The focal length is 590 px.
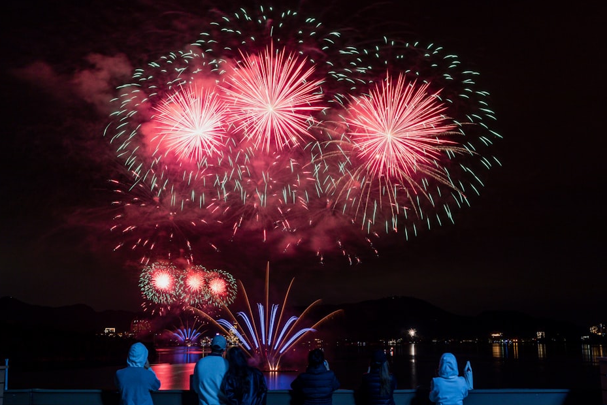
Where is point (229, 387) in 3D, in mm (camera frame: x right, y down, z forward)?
(-904, 2253, 7085)

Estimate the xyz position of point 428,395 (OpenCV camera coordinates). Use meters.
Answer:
(1.77, 2.76, 8.35)

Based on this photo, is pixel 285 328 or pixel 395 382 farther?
pixel 285 328

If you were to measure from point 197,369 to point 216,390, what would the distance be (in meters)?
0.37

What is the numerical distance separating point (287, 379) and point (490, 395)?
38.8 metres

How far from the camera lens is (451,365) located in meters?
7.72

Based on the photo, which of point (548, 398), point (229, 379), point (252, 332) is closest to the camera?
point (229, 379)

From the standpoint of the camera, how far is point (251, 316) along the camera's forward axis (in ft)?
163

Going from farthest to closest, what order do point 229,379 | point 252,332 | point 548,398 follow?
point 252,332
point 548,398
point 229,379

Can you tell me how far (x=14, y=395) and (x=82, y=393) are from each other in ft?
3.85

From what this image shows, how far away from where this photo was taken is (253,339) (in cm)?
5410

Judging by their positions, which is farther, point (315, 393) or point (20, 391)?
point (20, 391)

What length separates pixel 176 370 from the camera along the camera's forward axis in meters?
48.2

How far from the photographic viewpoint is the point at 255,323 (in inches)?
2010

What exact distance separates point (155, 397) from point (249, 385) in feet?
6.86

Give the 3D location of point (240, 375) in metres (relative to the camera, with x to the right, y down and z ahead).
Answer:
(-0.77, 2.12, 7.14)

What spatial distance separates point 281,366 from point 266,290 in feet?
72.1

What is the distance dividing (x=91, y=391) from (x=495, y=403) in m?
5.90

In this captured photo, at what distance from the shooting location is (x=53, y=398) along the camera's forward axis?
8893 mm

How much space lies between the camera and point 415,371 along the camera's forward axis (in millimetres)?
63536

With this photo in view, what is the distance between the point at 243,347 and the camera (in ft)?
203

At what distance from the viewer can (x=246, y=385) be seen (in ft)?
23.3
